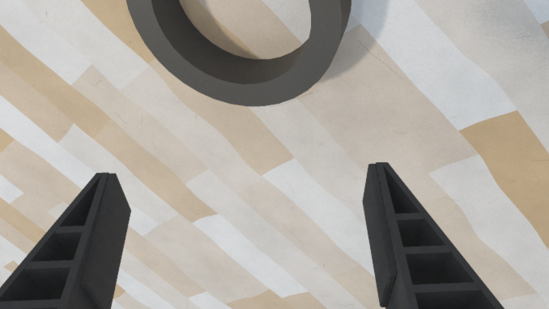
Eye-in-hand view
Prompt: Does the hand's line of travel pass the spot at pixel x=262, y=74 at a distance of 2.6 cm or less?
Response: No.

Prompt: is the roll of tape at x=219, y=64 on the gripper's right side
Response: No.

Prompt: how far forward must the claw go to be level with the roll of tape at x=219, y=64
Response: 12 cm.

Prompt: How far ahead of the fingertips is the spot at pixel x=262, y=74, measured along the gripper's pointing direction?
Response: 11 cm.

